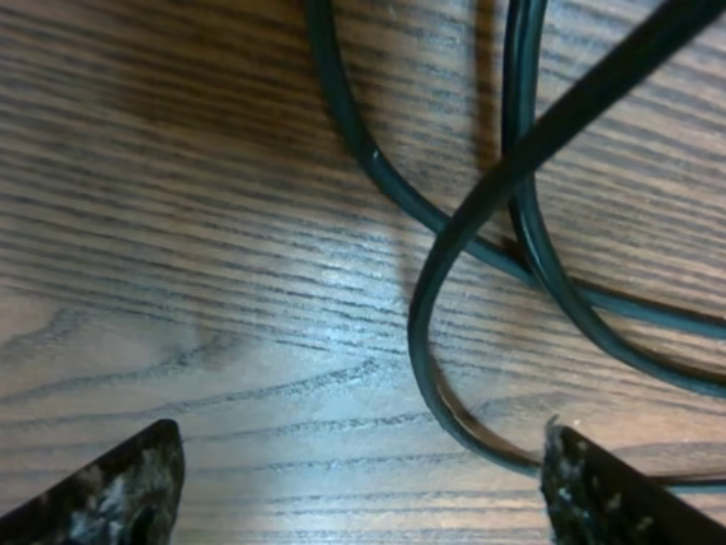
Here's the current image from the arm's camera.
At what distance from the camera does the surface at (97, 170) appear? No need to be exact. About 3 in.
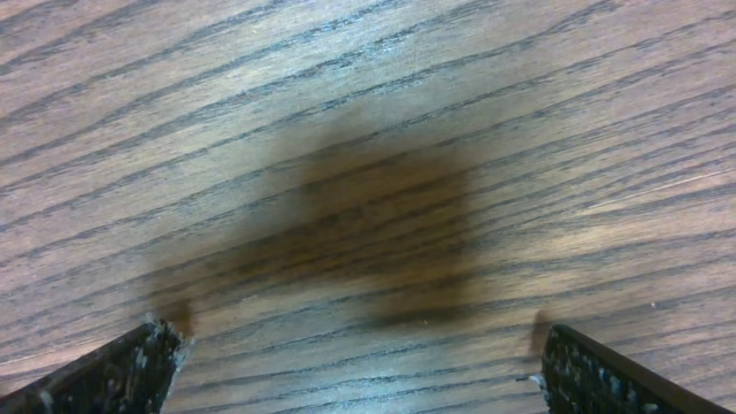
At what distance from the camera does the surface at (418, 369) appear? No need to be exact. About 4 in.
